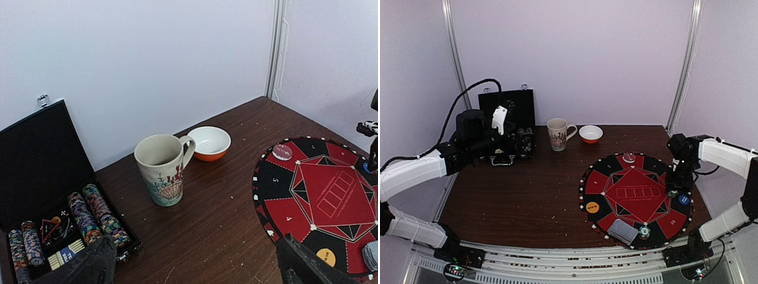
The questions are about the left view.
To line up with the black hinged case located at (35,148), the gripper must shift left.
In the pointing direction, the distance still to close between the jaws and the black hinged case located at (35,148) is 238 mm.
